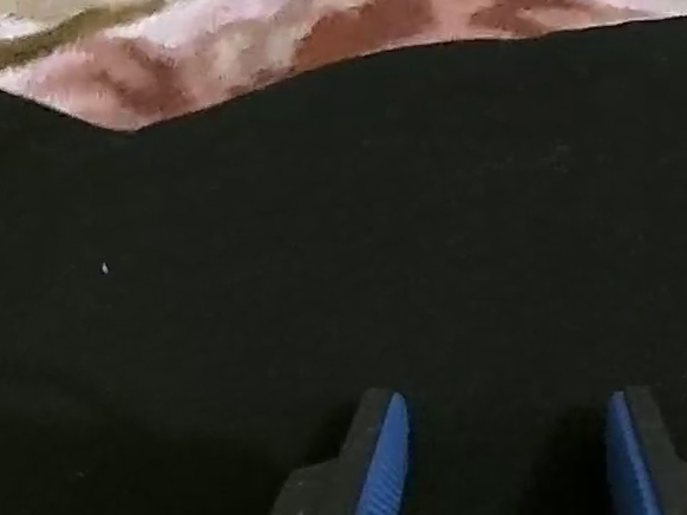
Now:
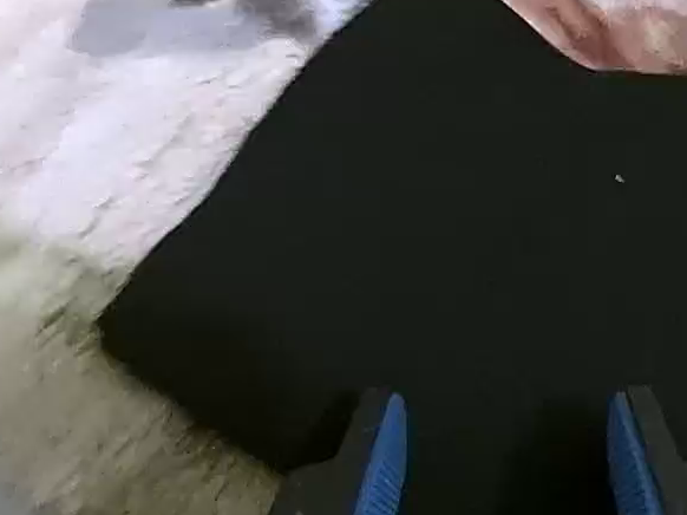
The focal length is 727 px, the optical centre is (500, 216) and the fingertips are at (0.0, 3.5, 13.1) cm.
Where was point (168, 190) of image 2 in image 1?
out of view
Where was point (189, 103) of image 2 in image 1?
out of view
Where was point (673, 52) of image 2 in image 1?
[239, 70]
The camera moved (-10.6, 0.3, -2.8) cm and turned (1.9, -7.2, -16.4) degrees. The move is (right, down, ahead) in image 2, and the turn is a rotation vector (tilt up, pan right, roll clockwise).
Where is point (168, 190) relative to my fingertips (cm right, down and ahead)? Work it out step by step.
In image 1: out of view, so can't triangulate
Depth ≈ 14.0 cm
Right of the camera ≈ -6.9 cm
Down from the camera ≈ -0.5 cm
Offset = (right, down, depth) − fingertips = (-6.9, -0.5, 14.0) − (0.0, 3.5, 13.1) = (-6.9, -4.0, 0.9) cm
Between the fingers? no
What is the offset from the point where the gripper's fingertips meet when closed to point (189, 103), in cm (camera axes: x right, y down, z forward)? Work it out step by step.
In image 1: out of view, so can't triangulate
Depth ≈ 15.6 cm
Right of the camera ≈ -7.2 cm
Down from the camera ≈ -2.6 cm
Offset = (right, down, depth) − fingertips = (-7.2, -2.6, 15.6) − (0.0, 3.5, 13.1) = (-7.2, -6.1, 2.5) cm
Between the fingers? no
